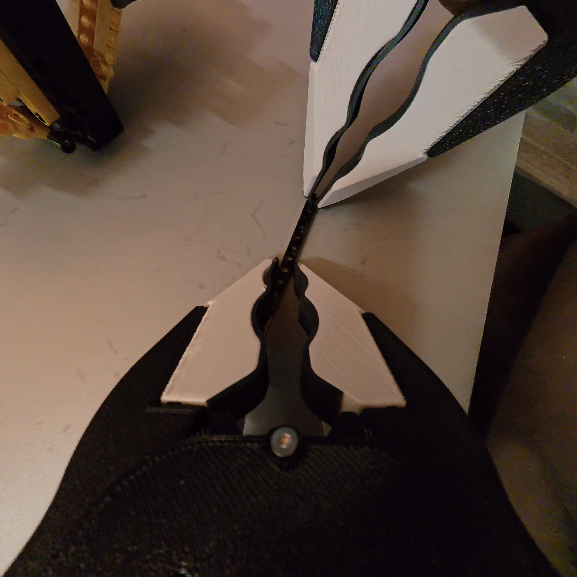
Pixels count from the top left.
Looking through the camera, the point at (12,204) is about 131 mm away.
Comparing how far the point at (514,309) and the point at (48,489) are from the camera, the farther is the point at (514,309).
The photo places the white table seen at (125,249) at a depth of 138 mm.
The distance between the lens and the point at (158,163) is 153 mm.
